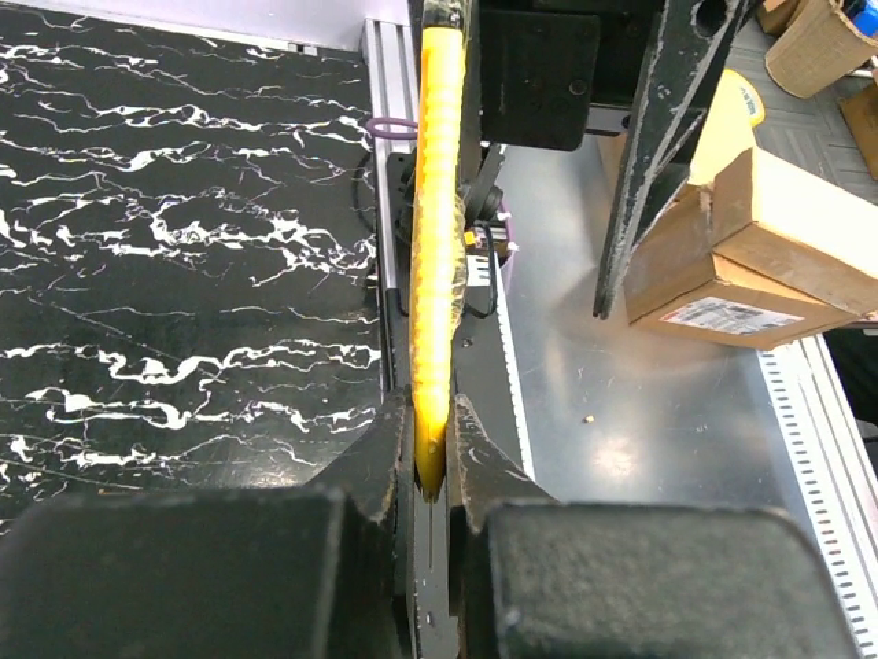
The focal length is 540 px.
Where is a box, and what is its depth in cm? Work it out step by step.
Position in the image: (782, 223)
Endpoints: (779, 281), (824, 182)
Apparent size = √((824 − 779)² + (281 − 182)²) = 109 px
Actual size ≈ 10.2 cm
Distance = focal length × actual size / apparent size = 540 × 10.2 / 109 = 50.5 cm
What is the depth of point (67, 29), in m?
0.56
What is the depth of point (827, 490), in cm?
62.2
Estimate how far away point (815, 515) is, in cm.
60.4
